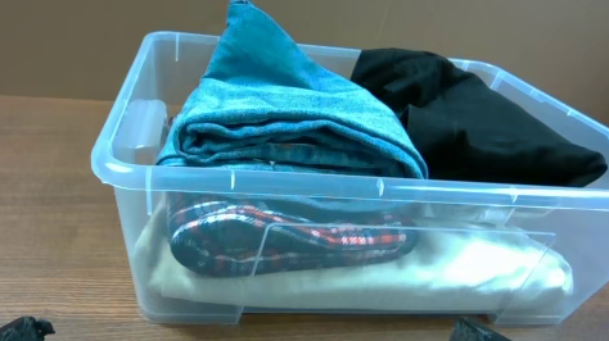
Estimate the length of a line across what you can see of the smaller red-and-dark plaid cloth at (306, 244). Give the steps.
Physical size ≈ 15.0 cm
Edges: (169, 232), (406, 253)
Size in pixels = √((406 − 169)² + (253 − 232)²) = 238 px
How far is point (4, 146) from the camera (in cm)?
46.2
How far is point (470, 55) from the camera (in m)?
0.61
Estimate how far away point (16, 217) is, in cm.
36.6
